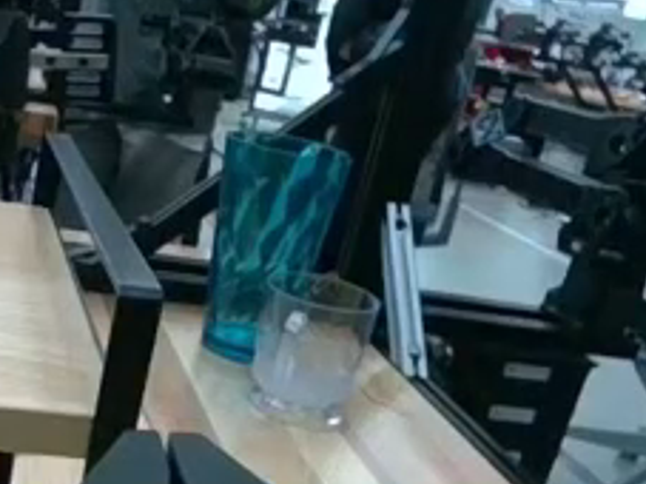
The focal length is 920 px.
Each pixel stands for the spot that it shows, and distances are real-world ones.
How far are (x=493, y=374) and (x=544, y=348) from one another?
1.98 inches

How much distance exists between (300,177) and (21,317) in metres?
0.41

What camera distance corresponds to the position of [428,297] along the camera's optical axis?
0.88 m

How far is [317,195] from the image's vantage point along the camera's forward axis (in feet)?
2.22

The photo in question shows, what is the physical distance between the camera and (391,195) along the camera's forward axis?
2.701 ft

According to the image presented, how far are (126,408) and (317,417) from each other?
1.333ft

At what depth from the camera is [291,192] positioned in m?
0.67

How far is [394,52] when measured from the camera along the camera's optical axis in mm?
789

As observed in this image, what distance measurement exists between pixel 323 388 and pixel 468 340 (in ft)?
0.93

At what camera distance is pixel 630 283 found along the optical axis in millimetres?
869

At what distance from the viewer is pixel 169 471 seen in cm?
9.0

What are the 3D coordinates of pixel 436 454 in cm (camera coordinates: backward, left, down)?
(-61.7, -7.0, 13.7)

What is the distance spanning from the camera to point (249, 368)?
674 millimetres

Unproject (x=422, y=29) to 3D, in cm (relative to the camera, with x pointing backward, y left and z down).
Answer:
(-78.7, -7.2, -16.7)

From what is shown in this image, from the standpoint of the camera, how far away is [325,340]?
60.4 cm

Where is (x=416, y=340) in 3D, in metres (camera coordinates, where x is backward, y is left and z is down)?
(-0.764, -0.069, 0.079)

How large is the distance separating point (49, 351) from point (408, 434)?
420mm
